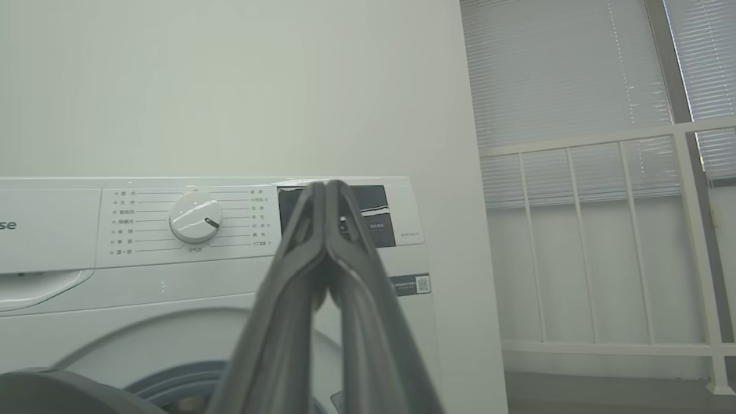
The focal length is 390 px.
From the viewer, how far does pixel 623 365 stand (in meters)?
1.779

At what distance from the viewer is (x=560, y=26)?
1667 mm

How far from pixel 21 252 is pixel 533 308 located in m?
1.924

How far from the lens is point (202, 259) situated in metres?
0.431

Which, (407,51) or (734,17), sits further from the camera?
(734,17)

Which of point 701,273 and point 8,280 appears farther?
point 701,273

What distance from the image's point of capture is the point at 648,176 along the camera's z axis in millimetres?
1637

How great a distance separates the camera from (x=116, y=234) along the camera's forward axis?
1.311 ft

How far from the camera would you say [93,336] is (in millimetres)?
375

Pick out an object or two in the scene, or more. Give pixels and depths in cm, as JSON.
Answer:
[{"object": "white railing", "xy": [667, 131], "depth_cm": 154.2}]

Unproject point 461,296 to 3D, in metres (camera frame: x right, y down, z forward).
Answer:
(0.300, 0.286, 1.296)

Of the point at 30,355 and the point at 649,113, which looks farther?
the point at 649,113

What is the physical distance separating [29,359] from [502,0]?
202.0 centimetres

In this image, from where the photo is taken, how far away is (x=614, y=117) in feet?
5.350

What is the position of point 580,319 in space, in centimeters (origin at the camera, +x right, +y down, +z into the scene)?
(94.5, 49.7, 181.1)

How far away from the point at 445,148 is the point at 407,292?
84.0 cm

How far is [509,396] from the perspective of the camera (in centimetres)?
175.5

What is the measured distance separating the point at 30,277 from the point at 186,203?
6.38 inches
